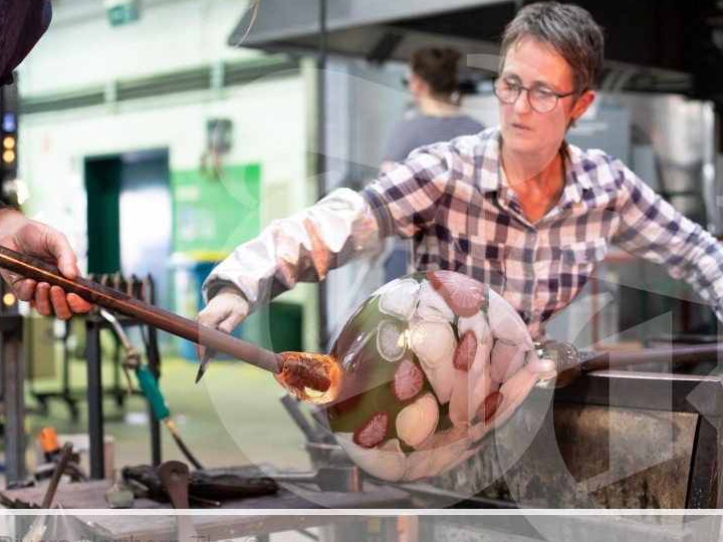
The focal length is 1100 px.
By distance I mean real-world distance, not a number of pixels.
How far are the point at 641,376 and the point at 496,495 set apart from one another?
0.46 m

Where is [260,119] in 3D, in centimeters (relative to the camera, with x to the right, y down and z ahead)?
(-102, -153, 1113)

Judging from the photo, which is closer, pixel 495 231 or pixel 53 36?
pixel 495 231

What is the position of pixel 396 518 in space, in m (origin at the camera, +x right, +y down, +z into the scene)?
(0.07, 0.50, 2.20)

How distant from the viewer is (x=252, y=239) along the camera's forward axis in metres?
2.03

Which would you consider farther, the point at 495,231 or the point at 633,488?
the point at 495,231

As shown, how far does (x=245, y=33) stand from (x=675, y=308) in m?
4.47

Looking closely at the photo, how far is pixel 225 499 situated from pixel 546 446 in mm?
621

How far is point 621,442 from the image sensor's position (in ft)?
6.47

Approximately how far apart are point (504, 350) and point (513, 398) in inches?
4.0

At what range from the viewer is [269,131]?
11.0 m

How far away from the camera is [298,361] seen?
162cm

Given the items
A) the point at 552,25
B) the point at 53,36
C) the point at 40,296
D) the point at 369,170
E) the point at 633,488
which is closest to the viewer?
the point at 40,296

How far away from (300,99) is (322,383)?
946 cm

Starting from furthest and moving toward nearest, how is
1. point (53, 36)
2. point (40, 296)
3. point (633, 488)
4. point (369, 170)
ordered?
point (53, 36)
point (369, 170)
point (633, 488)
point (40, 296)

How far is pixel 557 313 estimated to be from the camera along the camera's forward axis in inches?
102

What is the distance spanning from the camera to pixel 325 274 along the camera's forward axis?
2201mm

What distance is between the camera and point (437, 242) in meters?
2.47

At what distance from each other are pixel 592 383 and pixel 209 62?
34.5 feet

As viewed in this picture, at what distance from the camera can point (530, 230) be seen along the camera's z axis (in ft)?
7.95

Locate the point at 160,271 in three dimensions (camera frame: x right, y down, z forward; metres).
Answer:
(-2.45, 0.01, 13.40)

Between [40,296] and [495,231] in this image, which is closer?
[40,296]

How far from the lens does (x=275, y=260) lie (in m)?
2.00
